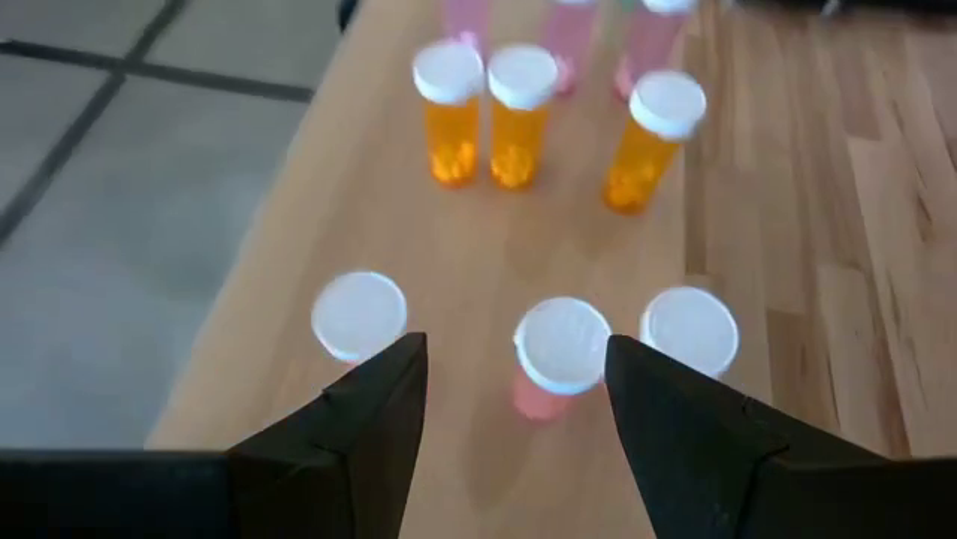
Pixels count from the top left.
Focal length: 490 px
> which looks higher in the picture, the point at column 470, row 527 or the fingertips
The fingertips are higher in the picture.
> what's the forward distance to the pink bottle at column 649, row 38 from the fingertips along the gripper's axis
I'd say 0.151m.
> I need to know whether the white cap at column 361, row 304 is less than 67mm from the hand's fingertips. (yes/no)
yes
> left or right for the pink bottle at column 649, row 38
From what I can see, right.
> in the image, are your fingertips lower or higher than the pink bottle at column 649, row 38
In the image, the fingertips appear lower than the pink bottle at column 649, row 38.
